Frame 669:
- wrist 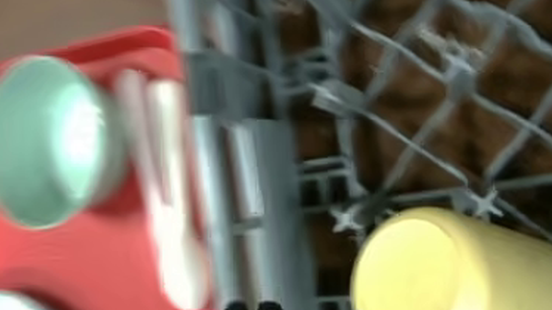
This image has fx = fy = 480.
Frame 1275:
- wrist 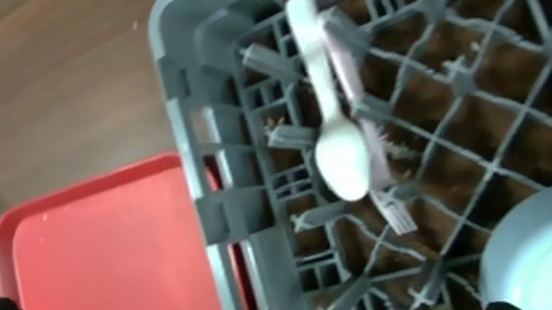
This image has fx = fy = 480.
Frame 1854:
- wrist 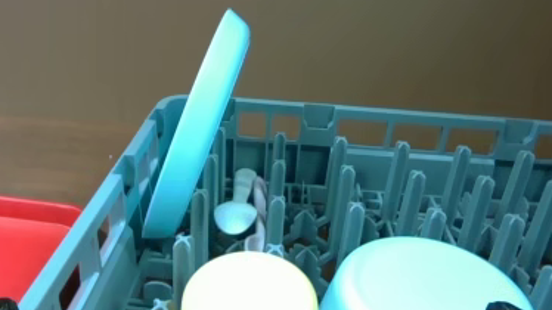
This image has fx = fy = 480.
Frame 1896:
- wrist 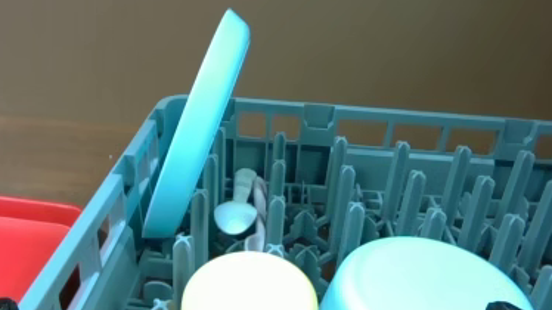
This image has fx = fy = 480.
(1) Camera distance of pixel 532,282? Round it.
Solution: 41 centimetres
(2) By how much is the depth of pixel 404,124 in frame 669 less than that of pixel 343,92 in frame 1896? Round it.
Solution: 34 centimetres
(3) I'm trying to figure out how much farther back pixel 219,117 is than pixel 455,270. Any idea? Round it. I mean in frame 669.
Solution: 7 centimetres
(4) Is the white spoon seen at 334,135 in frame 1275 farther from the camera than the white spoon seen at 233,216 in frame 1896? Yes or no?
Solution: No
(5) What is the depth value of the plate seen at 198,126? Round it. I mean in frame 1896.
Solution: 29 centimetres
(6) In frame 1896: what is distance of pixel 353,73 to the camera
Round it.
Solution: 60 centimetres
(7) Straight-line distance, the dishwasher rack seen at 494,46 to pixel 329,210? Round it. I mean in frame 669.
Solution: 12 centimetres
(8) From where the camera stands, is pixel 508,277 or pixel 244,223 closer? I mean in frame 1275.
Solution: Pixel 508,277
